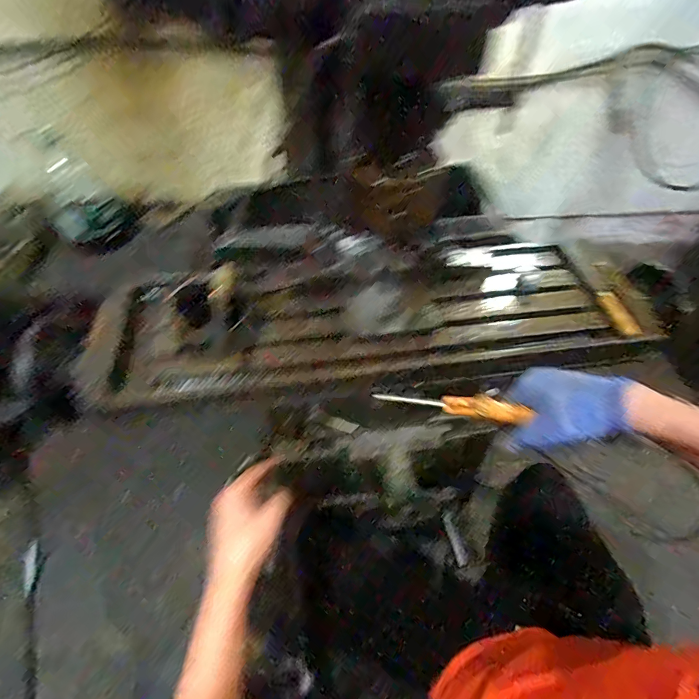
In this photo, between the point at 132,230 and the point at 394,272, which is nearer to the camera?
the point at 394,272

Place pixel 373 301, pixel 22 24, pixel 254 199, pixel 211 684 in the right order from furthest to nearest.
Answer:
pixel 22 24 → pixel 254 199 → pixel 373 301 → pixel 211 684

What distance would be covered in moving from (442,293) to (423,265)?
52mm

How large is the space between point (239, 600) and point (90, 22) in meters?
1.567

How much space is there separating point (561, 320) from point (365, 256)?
1.029 ft

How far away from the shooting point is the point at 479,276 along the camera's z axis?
2.110 feet

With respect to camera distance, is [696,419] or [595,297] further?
[595,297]

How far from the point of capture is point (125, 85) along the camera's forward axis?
1.264m

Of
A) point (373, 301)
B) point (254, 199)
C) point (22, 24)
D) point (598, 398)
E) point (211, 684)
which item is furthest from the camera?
point (22, 24)

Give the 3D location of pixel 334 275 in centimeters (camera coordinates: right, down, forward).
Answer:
(-2.2, -10.8, 59.3)

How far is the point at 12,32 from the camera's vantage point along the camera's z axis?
1188mm

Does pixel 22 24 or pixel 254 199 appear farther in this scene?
pixel 22 24

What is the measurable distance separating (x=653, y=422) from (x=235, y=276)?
0.519 meters

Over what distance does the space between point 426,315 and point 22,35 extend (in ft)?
4.976

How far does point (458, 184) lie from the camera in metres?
0.662

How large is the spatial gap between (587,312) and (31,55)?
1.624 m

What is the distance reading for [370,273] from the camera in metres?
0.592

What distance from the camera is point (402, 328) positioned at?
59.4cm

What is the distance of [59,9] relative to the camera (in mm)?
1168

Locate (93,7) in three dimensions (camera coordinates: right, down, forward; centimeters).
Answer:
(-73.3, -97.9, 116.3)

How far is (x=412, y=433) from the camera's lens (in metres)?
0.648

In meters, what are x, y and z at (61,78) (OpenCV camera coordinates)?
(-0.860, -0.810, 1.214)

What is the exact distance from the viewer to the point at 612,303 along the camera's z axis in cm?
61.6
